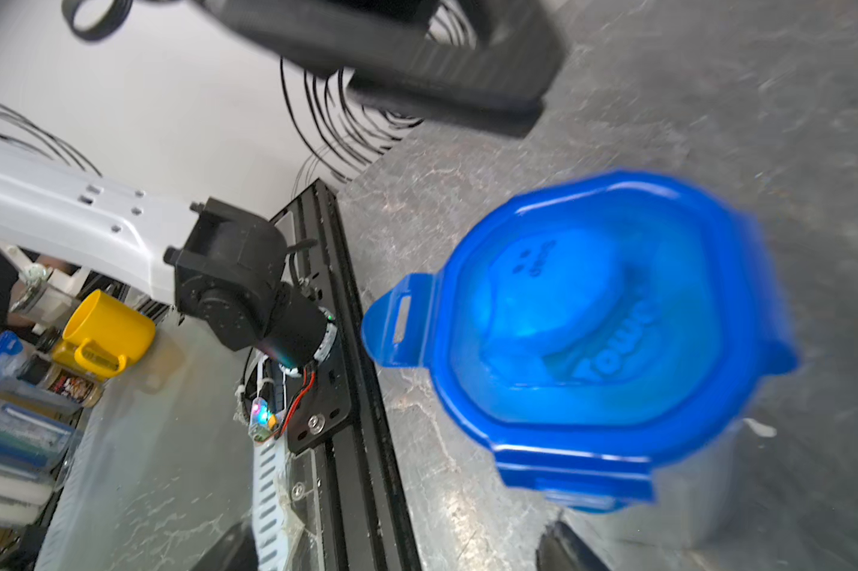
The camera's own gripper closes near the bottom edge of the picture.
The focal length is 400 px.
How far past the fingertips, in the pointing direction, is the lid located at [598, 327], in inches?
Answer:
About 1.1 in.
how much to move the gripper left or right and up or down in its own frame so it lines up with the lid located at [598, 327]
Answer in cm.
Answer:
Right 4.9 cm, then up 3.9 cm.
